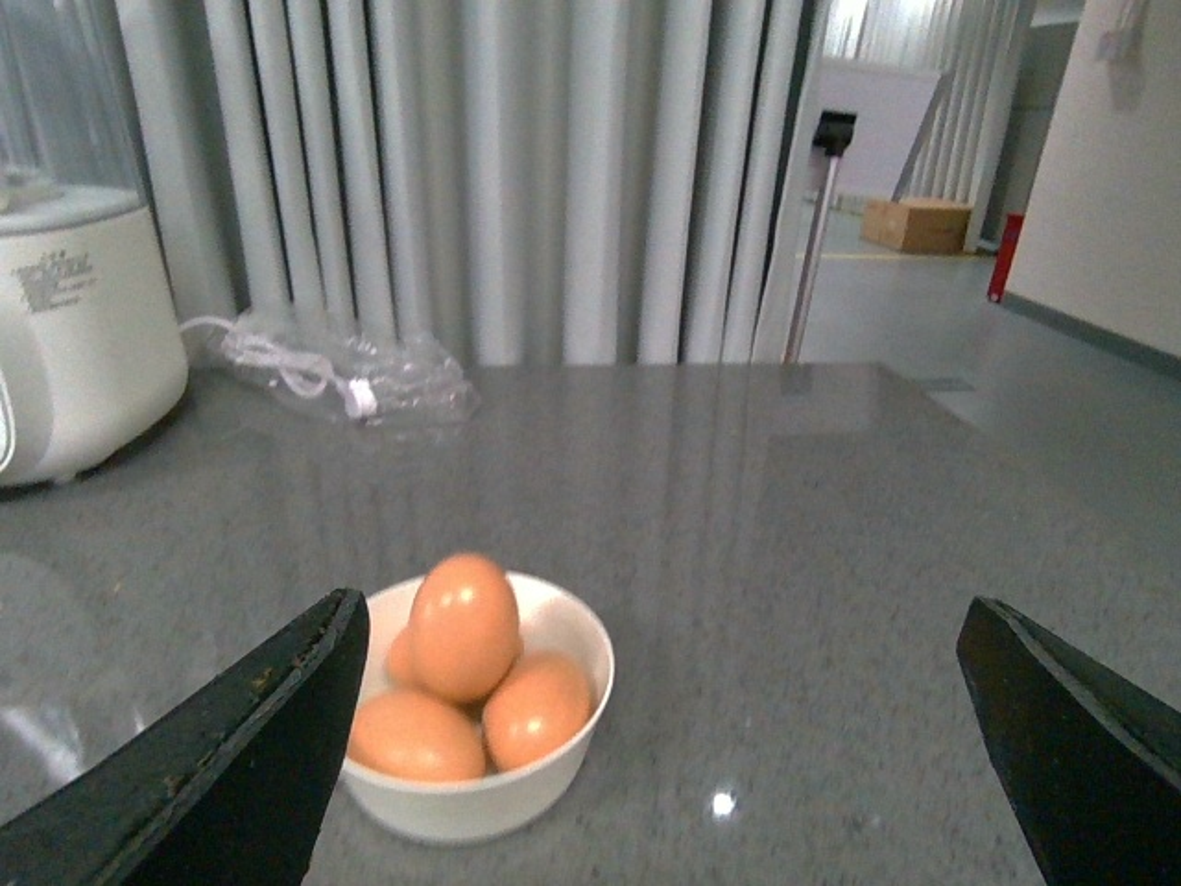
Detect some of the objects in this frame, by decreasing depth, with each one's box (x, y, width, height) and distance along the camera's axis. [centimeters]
1. white curtain: [116, 0, 711, 365], 67.5 cm
2. white cable: [179, 316, 177, 90], 63.8 cm
3. clear plastic bag: [181, 310, 299, 118], 61.5 cm
4. white bowl: [341, 572, 273, 272], 33.3 cm
5. brown egg: [386, 629, 29, 58], 31.1 cm
6. brown egg: [482, 652, 110, 120], 27.7 cm
7. brown egg: [408, 554, 112, 149], 27.3 cm
8. brown egg: [347, 688, 138, 95], 26.3 cm

